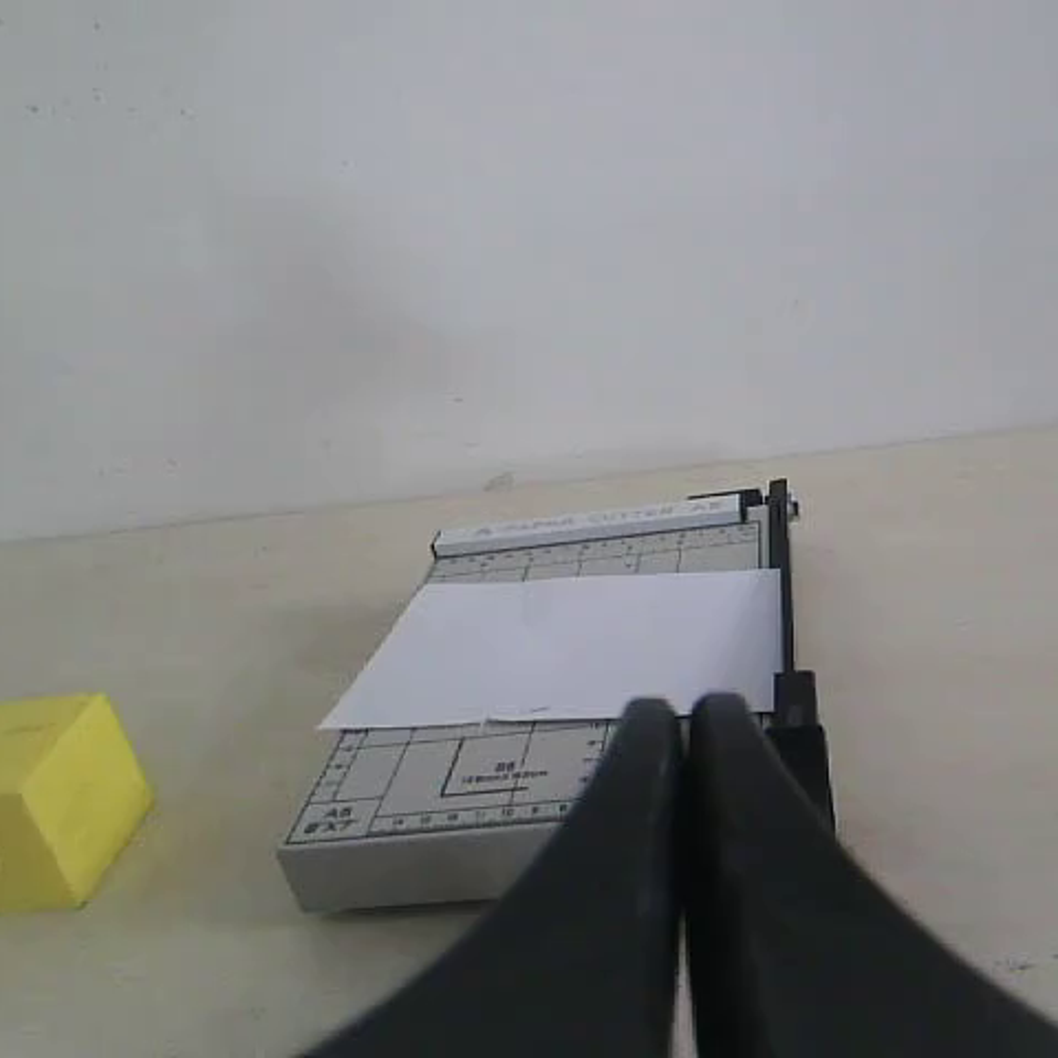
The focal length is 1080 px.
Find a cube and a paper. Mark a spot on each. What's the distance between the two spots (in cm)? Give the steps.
Cube: at (67, 787), depth: about 43.0 cm
Paper: at (567, 649), depth: about 47.0 cm
Difference across the image: about 19.7 cm
Depth difference = 47.0 - 43.0 = 4.0 cm
Distance = sqrt(difference across the image^2 + depth difference^2) = sqrt(19.7^2 + 4.0^2) = 20.1 cm
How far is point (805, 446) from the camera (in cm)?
69.8
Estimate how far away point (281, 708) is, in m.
0.536
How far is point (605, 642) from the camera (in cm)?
47.0
